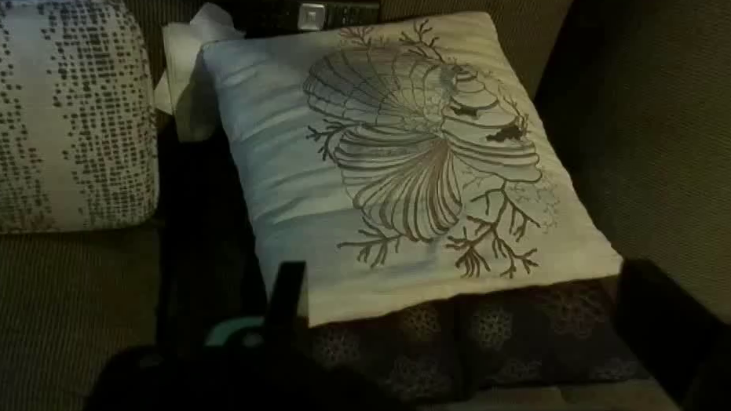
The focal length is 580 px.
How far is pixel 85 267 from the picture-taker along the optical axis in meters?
0.718

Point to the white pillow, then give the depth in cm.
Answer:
[9,115], 57.9 cm

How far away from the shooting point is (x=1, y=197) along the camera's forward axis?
622 millimetres

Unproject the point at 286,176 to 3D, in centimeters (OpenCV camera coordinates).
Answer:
(-8.3, -3.1, 60.2)

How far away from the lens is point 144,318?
2.466ft

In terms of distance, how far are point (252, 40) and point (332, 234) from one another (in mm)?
321

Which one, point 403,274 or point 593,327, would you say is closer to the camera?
point 403,274

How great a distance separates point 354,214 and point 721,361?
476mm

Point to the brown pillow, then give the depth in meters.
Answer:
(495,331), 0.661 meters

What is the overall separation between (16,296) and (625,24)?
856 mm

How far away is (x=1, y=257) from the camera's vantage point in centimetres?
67.4

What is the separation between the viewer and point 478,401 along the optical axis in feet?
2.265

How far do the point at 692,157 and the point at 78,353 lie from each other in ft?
2.666

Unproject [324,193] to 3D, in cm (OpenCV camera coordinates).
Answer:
(-4.2, -1.2, 58.5)

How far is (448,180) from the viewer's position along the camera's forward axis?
61.7 cm

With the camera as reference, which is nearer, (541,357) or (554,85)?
(541,357)

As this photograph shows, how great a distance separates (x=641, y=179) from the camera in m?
0.837

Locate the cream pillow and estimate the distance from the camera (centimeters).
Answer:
(416, 163), 61.9 centimeters

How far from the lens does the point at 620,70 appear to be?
827 millimetres

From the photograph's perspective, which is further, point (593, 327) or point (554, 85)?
point (554, 85)
